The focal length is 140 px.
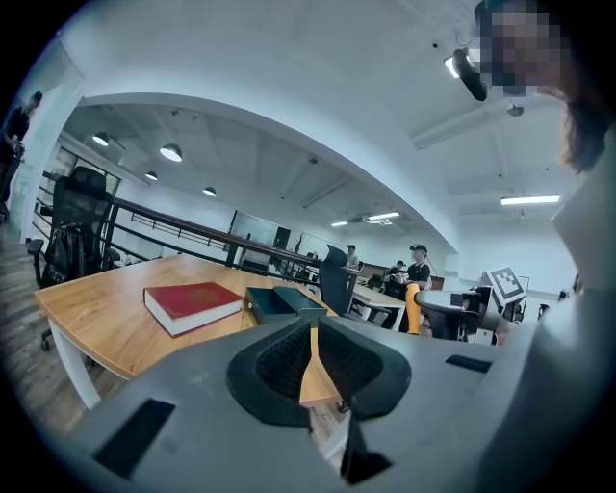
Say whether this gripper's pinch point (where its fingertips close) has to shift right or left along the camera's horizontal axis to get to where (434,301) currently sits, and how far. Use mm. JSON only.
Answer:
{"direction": "right", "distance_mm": 182}

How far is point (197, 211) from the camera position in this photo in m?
4.615

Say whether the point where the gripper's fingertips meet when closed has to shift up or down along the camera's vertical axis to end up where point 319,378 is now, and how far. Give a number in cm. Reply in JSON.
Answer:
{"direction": "down", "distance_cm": 24.9}

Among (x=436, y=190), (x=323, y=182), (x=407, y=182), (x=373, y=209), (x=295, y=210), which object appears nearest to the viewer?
(x=407, y=182)

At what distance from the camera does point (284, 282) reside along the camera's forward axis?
108.9 cm

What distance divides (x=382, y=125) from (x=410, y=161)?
78.2 cm

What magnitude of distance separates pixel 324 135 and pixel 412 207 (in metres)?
1.617

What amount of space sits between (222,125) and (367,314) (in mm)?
4616

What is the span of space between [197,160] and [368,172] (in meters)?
5.375

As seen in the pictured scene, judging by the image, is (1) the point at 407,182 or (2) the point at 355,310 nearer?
(1) the point at 407,182

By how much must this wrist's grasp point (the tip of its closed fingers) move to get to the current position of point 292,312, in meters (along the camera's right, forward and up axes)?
(-0.069, 0.369, -0.180)

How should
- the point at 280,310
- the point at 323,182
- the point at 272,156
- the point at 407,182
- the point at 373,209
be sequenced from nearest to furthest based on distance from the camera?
the point at 280,310 < the point at 407,182 < the point at 272,156 < the point at 323,182 < the point at 373,209

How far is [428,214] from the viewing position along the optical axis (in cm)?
212.2

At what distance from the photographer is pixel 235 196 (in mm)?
5171

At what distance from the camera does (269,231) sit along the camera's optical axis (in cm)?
599.7

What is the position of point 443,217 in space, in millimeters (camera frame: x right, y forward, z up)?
(2844, 2431, 606)

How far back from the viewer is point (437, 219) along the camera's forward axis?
7.488ft

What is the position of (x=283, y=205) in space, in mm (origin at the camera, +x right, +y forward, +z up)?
(-1088, 5909, 1671)

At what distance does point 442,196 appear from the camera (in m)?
2.484

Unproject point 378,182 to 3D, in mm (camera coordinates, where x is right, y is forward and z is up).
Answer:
(865, 1640, 790)

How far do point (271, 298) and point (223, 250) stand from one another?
560.6cm

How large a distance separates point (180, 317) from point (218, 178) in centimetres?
623.4

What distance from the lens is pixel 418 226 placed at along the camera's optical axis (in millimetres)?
4299

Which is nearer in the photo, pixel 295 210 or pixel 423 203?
pixel 423 203

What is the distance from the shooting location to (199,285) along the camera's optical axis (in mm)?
429

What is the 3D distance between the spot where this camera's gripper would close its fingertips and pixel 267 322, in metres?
0.359

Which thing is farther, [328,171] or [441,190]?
[328,171]
